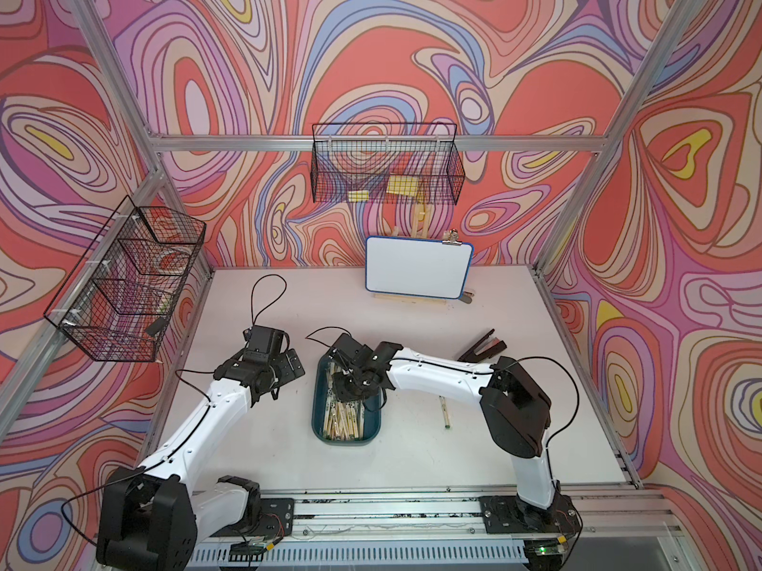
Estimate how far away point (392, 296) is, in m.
1.101
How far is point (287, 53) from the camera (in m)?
0.785
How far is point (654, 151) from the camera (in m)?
0.789
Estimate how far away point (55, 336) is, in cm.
61.1
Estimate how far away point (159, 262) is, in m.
0.876
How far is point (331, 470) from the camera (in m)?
0.834
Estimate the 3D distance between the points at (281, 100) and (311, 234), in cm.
41.4
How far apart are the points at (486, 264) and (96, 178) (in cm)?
115.7
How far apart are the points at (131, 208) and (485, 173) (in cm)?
93.3
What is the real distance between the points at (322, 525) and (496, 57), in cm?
110.1
